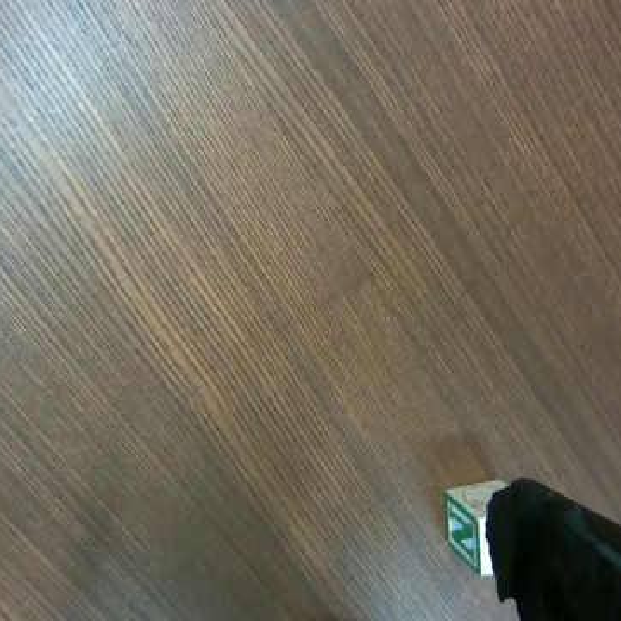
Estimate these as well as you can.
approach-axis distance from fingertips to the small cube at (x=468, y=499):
12.7 cm
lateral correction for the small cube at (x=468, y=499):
right
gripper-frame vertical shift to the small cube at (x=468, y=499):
12.4 cm down
